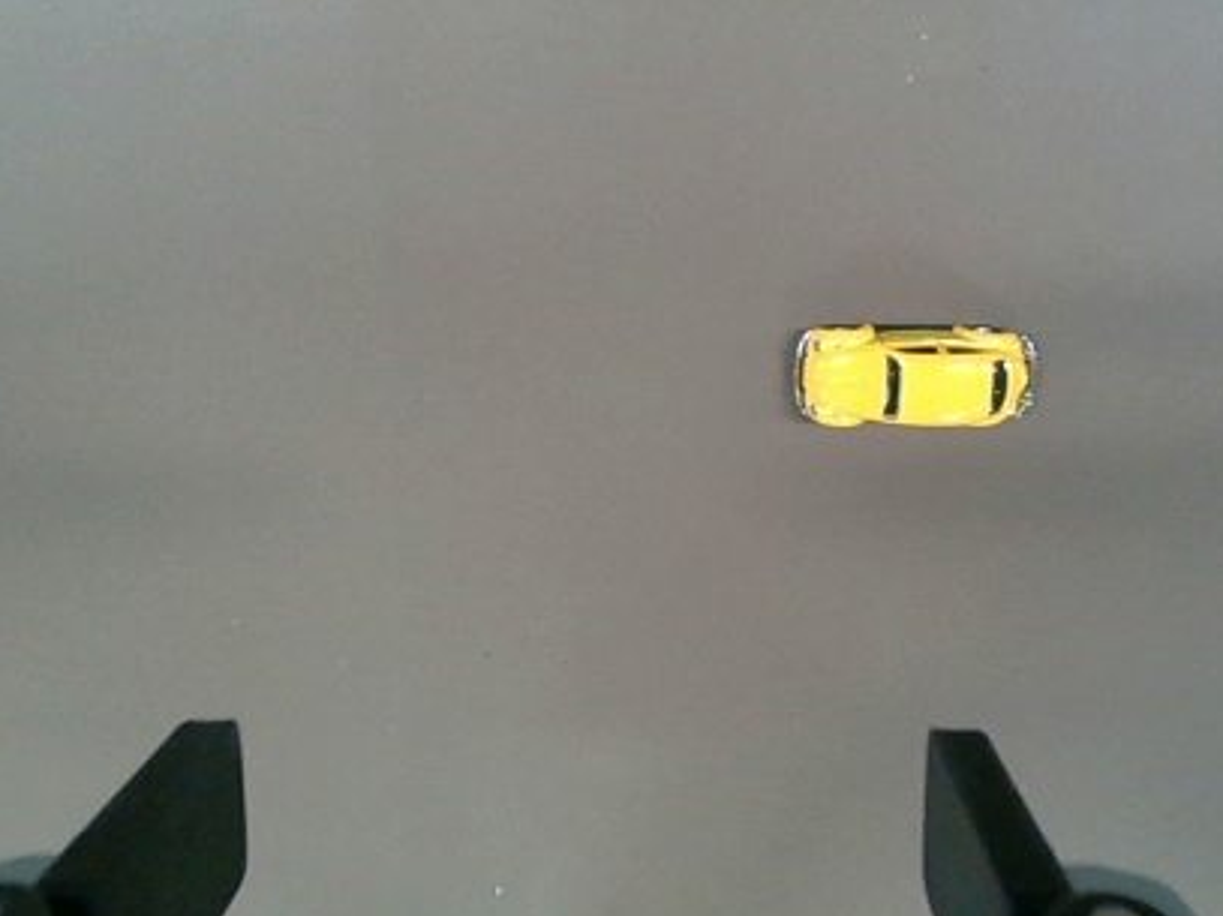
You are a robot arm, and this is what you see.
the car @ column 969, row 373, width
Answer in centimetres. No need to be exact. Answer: Roughly 5 centimetres.
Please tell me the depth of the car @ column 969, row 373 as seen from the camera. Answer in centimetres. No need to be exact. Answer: Roughly 53 centimetres.
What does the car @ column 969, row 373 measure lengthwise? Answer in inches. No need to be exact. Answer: Roughly 4 inches.
